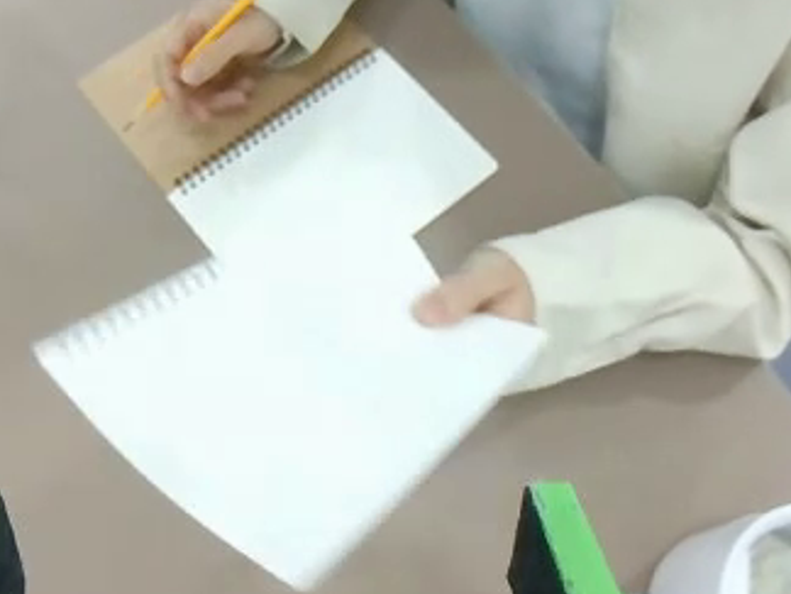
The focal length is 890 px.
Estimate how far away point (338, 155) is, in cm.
66.1
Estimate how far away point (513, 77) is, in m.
0.683
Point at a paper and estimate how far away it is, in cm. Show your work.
Location: (372, 155)
Edge pixels: (239, 248), (440, 110)
Size in pixels = sqrt((440 - 239)^2 + (248 - 110)^2) = 244 px
Real size: about 18.8 cm
Distance from the camera = focal length * real size / size in pixels = 890 * 18.8 / 244 = 68.6 cm
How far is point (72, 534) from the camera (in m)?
0.570
